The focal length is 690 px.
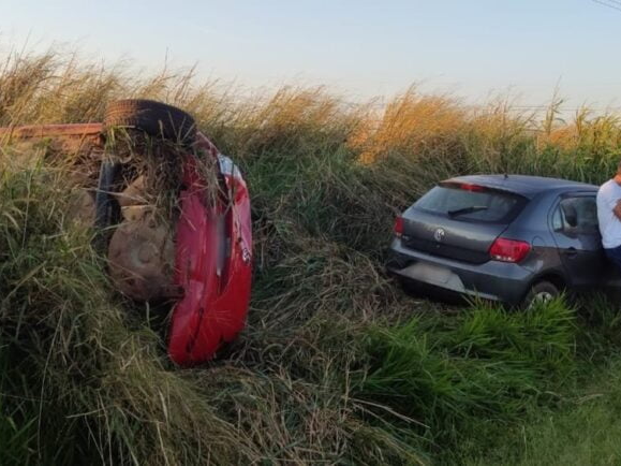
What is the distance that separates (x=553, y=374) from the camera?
5156mm

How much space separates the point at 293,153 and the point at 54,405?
19.7 ft

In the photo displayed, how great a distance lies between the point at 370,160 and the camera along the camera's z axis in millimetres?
9326

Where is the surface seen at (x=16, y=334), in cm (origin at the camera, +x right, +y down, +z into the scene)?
(-129, 45, 307)

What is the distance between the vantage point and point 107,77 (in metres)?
8.03

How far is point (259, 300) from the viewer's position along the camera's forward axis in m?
5.54

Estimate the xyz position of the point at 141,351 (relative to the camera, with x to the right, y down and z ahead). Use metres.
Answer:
(-0.78, 0.55, 3.22)

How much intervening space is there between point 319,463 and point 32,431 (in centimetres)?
138

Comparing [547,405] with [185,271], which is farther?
[547,405]

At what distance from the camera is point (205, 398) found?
3560 mm

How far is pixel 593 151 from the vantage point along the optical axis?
11.5 m

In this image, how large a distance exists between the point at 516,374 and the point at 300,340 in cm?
162

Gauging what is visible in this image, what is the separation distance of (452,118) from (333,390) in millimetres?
7498

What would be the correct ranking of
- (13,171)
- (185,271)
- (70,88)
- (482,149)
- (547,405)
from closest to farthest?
(13,171)
(185,271)
(547,405)
(70,88)
(482,149)

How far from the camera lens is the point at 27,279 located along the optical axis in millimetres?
3009

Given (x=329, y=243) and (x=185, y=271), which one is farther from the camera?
(x=329, y=243)

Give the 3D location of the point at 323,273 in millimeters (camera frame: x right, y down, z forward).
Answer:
(114, 354, 6104)

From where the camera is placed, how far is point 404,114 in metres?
10.4

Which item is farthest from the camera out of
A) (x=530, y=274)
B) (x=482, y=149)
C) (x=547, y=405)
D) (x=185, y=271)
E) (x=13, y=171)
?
(x=482, y=149)

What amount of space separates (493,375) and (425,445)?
925mm

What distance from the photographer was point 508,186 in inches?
254

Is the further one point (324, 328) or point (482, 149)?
point (482, 149)

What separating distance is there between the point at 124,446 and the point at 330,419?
1170 mm
